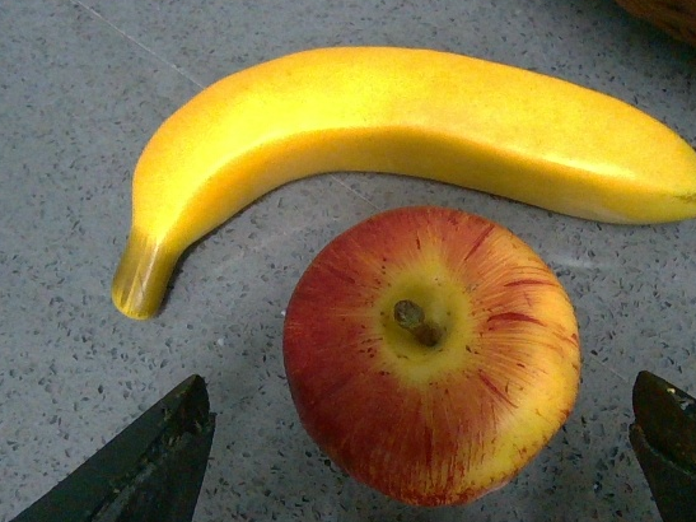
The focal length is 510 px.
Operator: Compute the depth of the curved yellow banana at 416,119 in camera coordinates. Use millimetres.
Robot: 152 millimetres.
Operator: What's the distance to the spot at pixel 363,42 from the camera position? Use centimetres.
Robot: 21.2 centimetres.
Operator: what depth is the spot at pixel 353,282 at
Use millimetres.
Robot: 107 millimetres.
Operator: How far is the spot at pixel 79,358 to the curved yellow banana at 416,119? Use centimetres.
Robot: 13.6 centimetres.
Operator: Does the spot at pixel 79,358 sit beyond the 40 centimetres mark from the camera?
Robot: No.
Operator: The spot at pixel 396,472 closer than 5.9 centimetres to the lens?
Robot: No.
